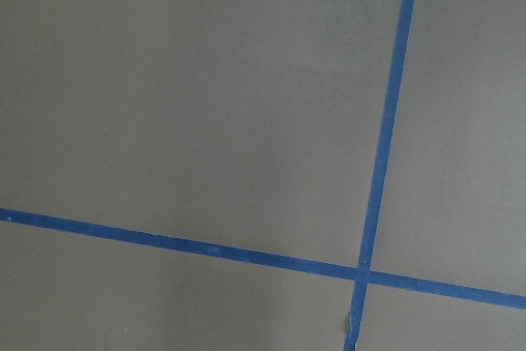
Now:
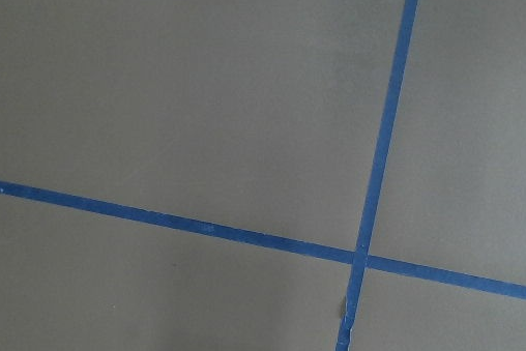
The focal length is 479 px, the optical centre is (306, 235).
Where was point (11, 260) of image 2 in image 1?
[22, 287]
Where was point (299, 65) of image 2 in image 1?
[297, 87]
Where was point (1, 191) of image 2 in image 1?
[9, 219]
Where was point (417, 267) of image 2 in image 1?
[418, 281]
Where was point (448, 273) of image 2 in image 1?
[448, 286]
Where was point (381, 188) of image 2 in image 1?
[381, 206]
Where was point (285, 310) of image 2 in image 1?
[291, 326]
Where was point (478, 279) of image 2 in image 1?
[477, 290]
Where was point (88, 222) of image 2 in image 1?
[96, 247]
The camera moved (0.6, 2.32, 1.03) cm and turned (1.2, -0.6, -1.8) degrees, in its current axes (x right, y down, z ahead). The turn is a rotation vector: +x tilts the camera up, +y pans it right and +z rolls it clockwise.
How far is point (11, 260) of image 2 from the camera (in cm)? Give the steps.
Match in image 1: (22, 287)
Lens distortion: small
With the camera's turn undone = (22, 287) rotated by (-1.2, 0.6, 1.8) degrees = (26, 288)
Shift in y = 288 - 260 = 28 px
Pixels from centre = 288 - 235 = 53 px
Depth = (focal length * move down - pixels from centre * move ahead) / shift = (479 * 2.32 - 53 * 1.03) / 28 = (1111.28 - 54.59) / 28 = 1056.69 / 28 = 37.7 cm
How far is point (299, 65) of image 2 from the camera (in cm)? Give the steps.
Match in image 1: (297, 87)
Lens distortion: small
With the camera's turn undone = (297, 87) rotated by (-1.2, 0.6, 1.8) degrees = (307, 98)
Shift in y = 98 - 65 = 33 px
Pixels from centre = 98 - 235 = -137 px
Depth = (focal length * move down - pixels from centre * move ahead) / shift = (479 * 2.32 - (-137) * 1.03) / 33 = (1111.28 - (-141.11)) / 33 = 1252.39 / 33 = 38.0 cm
